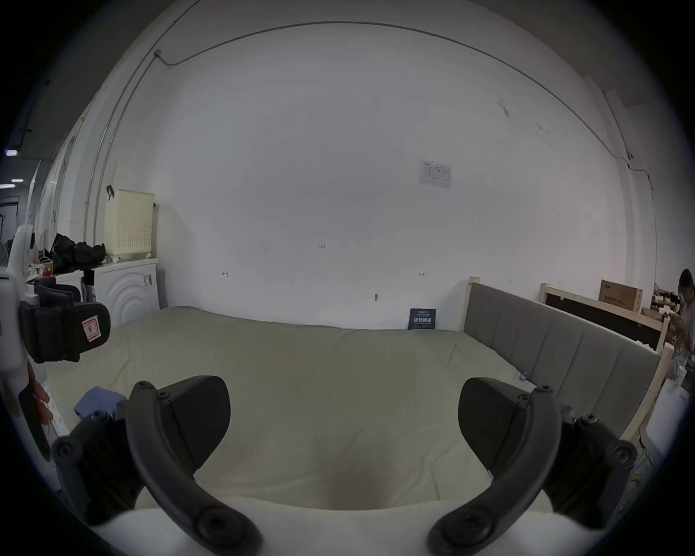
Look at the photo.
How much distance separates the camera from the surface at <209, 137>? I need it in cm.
Approx. 103.5 cm
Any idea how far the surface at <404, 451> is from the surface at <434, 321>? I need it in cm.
Approx. 96.7 cm
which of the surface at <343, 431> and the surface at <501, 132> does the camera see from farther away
The surface at <501, 132>
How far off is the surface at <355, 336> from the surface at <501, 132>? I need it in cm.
Approx. 186.5 cm
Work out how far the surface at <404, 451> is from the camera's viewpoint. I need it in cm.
Approx. 36.1 cm
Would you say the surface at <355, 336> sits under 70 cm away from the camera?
Nope
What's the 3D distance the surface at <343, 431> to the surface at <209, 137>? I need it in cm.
Approx. 182.7 cm
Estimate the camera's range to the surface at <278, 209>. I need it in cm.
Approx. 112.8 cm
